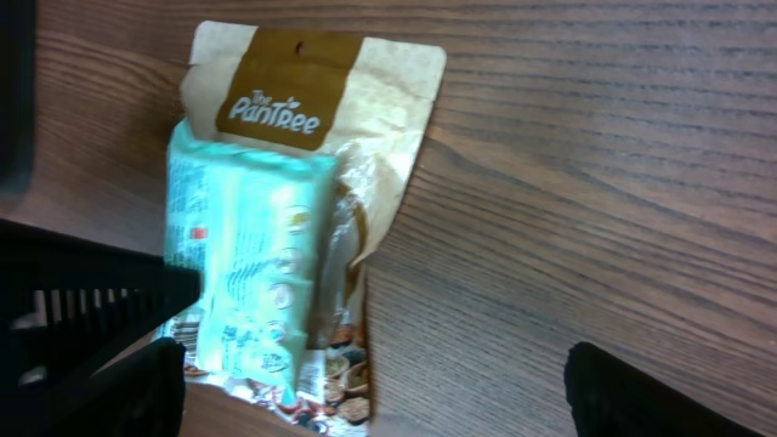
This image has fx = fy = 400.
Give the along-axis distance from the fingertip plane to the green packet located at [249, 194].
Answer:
3.4 inches.
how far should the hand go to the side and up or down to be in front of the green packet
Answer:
It needs 2.3 inches to the left and 0.4 inches up.
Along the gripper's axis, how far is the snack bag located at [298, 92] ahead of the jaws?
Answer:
Around 5.4 inches forward.
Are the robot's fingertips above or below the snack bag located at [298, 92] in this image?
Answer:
The robot's fingertips appear below the snack bag located at [298, 92] in the image.
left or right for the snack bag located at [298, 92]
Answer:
Confirmed: left.
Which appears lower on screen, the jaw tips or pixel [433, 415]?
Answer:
Pixel [433, 415] is lower in the photo.
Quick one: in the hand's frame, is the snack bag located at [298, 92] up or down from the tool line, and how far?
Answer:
1.8 inches up in the wrist view.
